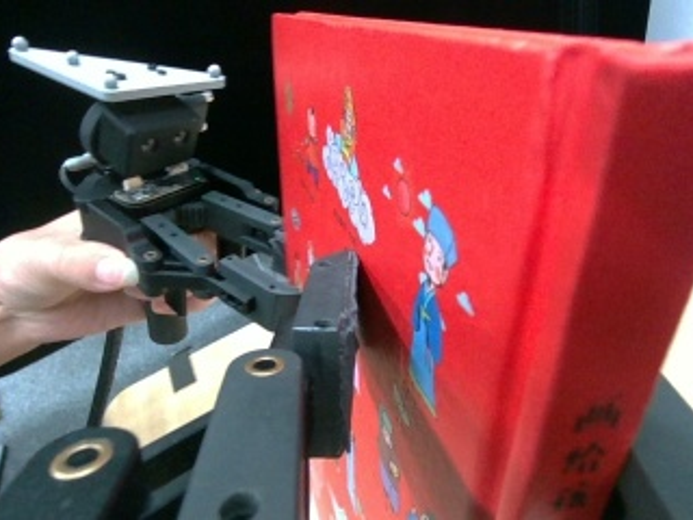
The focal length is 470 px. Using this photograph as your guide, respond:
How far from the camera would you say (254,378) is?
68 mm

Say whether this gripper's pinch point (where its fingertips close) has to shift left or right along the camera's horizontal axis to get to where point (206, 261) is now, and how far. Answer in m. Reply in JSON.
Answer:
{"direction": "left", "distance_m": 0.076}

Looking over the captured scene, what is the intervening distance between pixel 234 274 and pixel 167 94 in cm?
10.4

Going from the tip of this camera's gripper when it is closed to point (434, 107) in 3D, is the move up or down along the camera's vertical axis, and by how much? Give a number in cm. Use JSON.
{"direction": "up", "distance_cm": 2.6}

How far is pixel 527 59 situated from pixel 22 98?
3.726 feet

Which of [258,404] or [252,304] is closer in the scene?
[258,404]

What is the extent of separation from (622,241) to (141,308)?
0.307m

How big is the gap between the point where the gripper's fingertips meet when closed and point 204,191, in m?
0.184

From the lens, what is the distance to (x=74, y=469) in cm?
5.6

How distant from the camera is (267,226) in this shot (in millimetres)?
243

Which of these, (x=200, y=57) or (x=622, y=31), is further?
(x=622, y=31)

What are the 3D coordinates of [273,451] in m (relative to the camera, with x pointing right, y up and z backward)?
(-0.008, -0.022, -0.055)

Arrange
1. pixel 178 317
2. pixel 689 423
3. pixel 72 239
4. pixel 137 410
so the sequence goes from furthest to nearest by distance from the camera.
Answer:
pixel 137 410
pixel 178 317
pixel 72 239
pixel 689 423

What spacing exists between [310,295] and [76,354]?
6.078ft

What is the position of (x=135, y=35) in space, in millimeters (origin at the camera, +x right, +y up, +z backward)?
(-437, 466, -997)

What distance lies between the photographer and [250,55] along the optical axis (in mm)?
1140

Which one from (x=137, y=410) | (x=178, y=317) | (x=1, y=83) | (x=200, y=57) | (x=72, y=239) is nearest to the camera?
(x=72, y=239)

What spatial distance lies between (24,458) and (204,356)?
4.089 ft

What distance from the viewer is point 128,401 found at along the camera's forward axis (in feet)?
1.386

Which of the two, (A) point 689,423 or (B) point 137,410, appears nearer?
(A) point 689,423

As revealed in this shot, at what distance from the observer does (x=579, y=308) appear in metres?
0.041

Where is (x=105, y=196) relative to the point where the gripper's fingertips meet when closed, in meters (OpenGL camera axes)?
(-0.133, 0.038, -0.125)

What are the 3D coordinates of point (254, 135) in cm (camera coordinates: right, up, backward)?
(-23.7, 32.3, -123.4)

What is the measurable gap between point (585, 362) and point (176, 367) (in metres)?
0.443

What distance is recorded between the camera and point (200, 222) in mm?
259

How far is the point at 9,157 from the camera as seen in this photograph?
0.962m

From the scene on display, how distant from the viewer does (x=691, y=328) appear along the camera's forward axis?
0.313 metres
